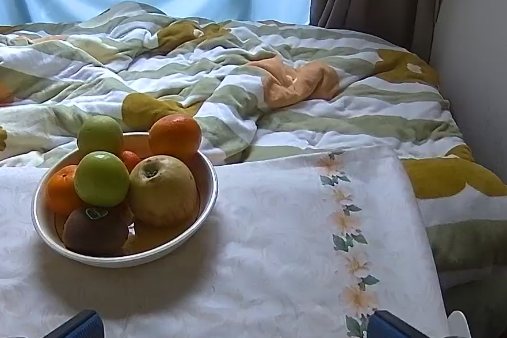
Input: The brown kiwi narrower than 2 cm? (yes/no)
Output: No
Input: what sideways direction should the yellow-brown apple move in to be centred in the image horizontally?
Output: Right
